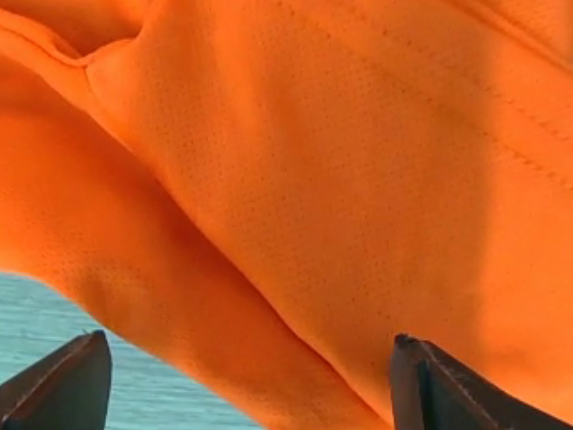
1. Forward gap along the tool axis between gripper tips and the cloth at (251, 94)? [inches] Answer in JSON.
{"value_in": 1.8}
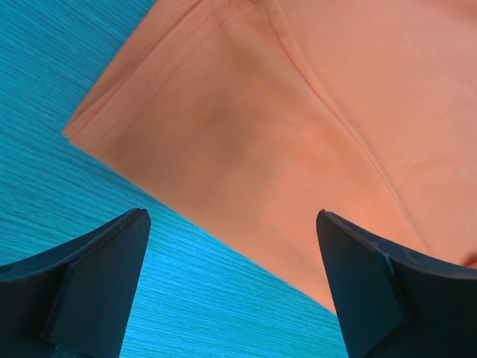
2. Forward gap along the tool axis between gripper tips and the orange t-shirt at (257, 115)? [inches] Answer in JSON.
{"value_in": 2.9}
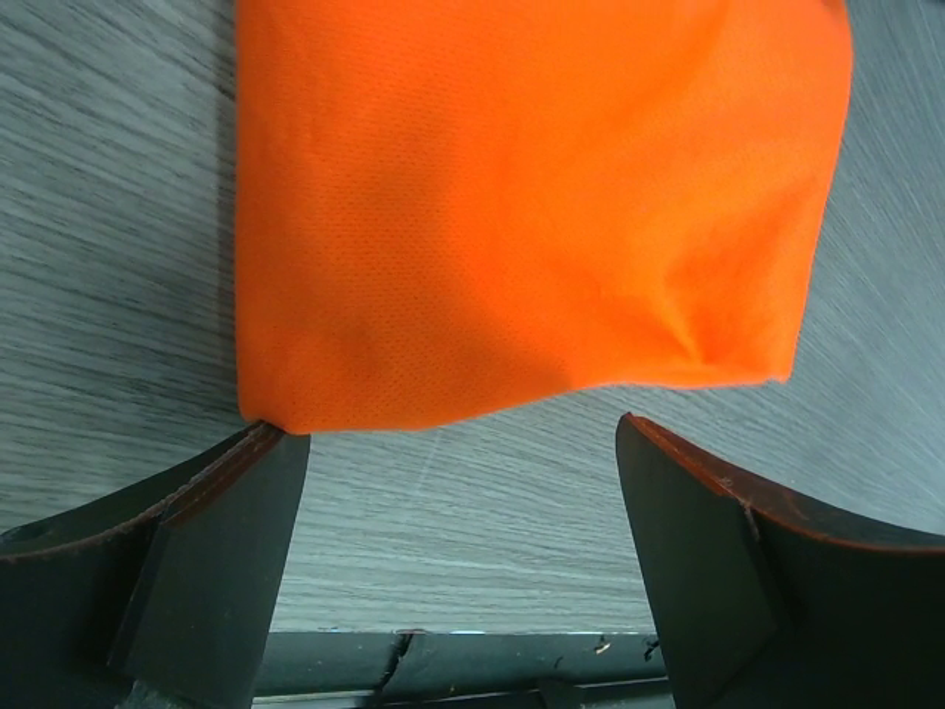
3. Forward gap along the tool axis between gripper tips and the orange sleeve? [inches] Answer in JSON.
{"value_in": 1.5}
